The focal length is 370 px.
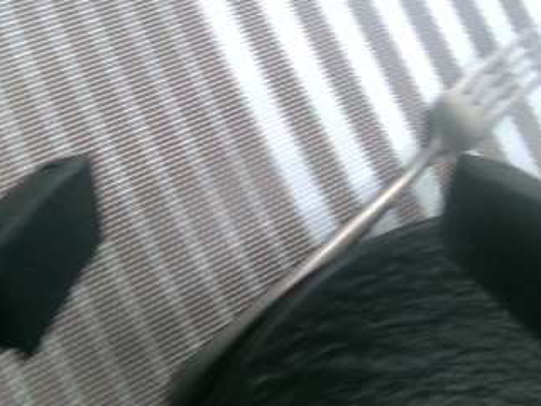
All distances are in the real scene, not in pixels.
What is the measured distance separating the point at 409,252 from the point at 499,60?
0.103 m

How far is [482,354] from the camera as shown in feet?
0.404

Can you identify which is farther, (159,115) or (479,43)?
(479,43)

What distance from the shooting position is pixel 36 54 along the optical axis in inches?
4.52

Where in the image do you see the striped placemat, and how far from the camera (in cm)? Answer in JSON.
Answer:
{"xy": [168, 127], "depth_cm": 12.2}

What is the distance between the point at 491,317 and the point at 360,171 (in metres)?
0.063

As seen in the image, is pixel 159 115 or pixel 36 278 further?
pixel 159 115

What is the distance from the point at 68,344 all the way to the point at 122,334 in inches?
0.61

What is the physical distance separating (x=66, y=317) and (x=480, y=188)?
0.115 meters

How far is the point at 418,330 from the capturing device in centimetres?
11.6

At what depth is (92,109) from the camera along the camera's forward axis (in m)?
0.117

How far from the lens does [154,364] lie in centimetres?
11.0

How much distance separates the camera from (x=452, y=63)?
0.153 meters

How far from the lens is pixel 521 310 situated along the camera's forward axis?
0.072 metres

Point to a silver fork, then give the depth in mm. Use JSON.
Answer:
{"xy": [459, 120], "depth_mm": 149}

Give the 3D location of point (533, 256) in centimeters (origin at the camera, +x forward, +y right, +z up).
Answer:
(6.9, 4.7, -1.0)

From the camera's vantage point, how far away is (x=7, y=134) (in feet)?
0.358

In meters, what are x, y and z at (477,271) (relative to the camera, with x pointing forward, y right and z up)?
(0.082, 0.044, -0.015)

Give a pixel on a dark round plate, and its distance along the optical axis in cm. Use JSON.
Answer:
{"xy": [415, 339], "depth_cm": 11.6}

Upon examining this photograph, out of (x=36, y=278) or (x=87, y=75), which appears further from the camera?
(x=87, y=75)
